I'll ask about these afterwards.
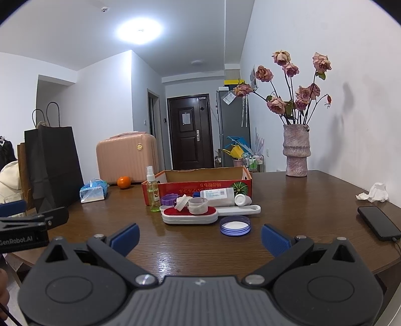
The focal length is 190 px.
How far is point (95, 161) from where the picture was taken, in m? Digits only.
3.1
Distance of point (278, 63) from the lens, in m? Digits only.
0.6
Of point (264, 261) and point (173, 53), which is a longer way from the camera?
point (173, 53)
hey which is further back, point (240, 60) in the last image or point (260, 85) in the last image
point (240, 60) in the last image
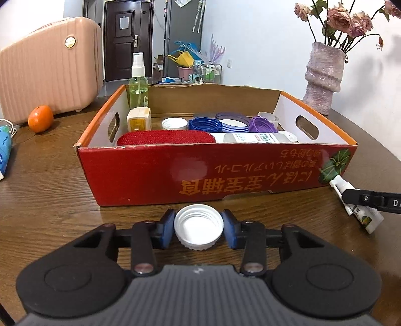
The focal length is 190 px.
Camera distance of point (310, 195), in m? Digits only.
0.2
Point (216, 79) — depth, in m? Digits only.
1.9
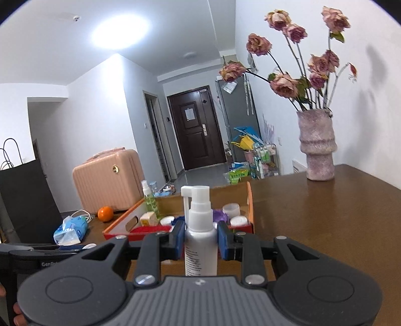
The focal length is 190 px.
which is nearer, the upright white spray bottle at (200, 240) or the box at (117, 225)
upright white spray bottle
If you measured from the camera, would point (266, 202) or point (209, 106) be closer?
point (266, 202)
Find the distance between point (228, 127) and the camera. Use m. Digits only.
3.0
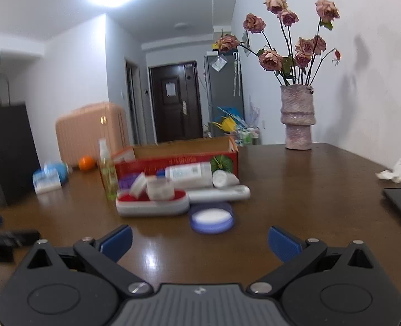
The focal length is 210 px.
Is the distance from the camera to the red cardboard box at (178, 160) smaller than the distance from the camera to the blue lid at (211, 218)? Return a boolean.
False
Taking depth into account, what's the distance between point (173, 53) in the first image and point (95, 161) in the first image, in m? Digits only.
2.6
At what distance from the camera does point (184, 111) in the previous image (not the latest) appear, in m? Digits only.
4.7
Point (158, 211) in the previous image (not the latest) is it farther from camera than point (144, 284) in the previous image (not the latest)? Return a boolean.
True
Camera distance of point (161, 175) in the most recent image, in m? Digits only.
0.4
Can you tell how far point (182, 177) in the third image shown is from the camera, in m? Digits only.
4.4
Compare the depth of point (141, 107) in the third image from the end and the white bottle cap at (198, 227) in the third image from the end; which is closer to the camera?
white bottle cap at (198, 227) in the third image from the end
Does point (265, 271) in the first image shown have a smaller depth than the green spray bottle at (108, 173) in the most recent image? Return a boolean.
True
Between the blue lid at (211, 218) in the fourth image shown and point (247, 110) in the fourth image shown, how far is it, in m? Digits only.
2.8
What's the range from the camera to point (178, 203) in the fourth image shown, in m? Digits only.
0.3
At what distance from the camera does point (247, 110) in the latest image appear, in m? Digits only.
2.9
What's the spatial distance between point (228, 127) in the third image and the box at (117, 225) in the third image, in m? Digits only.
2.9
